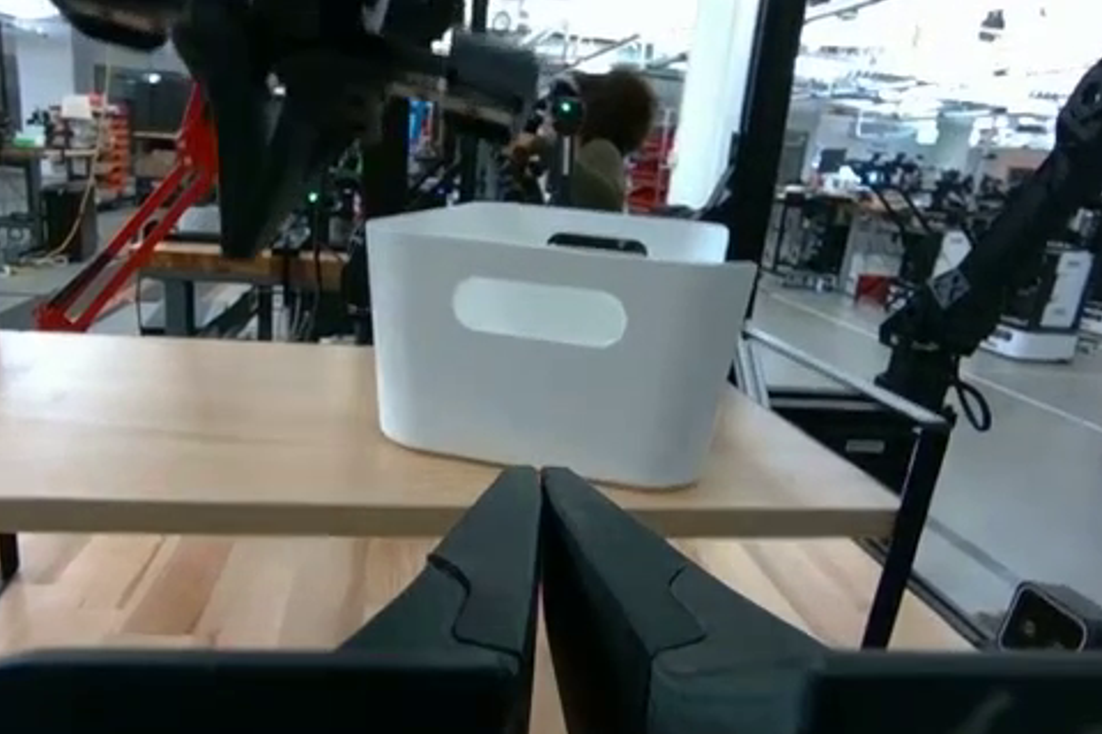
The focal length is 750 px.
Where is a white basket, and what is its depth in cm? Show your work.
Pixel: (551, 334)
Opposite edges: (373, 326), (730, 360)
Apparent size = sqrt((730 - 373)**2 + (360 - 326)**2) = 359 px
Actual size ~ 12.7 cm
Depth = focal length * actual size / apparent size = 750 * 12.7 / 359 = 26.5 cm
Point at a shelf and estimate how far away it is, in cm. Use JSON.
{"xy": [88, 440], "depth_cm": 28.2}
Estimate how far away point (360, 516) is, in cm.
25.3
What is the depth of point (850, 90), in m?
3.96
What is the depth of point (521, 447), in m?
0.27
